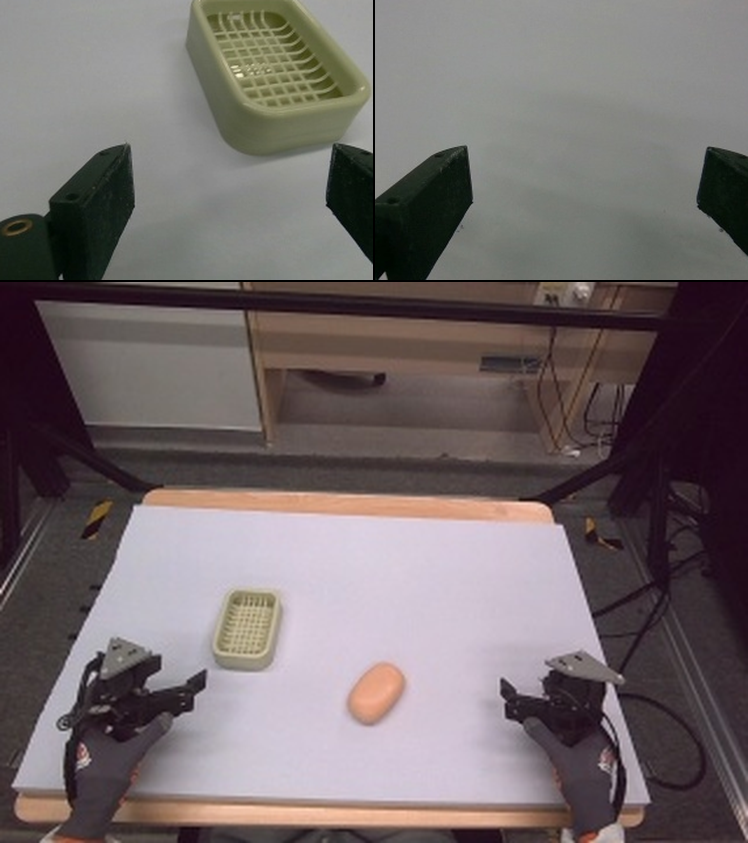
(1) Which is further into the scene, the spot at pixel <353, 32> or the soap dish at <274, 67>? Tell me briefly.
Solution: the spot at pixel <353, 32>
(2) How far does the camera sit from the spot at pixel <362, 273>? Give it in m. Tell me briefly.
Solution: I'd estimate 0.126 m.
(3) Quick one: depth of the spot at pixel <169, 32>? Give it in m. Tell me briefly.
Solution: About 0.231 m.
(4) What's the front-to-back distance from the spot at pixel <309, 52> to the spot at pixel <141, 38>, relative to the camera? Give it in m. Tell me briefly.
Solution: About 0.030 m.
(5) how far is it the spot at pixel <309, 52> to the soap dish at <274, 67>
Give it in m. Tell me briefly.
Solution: Around 0.029 m.
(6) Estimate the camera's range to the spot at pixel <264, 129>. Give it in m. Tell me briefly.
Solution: That's 0.150 m.
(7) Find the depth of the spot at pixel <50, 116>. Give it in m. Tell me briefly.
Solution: 0.172 m or so.
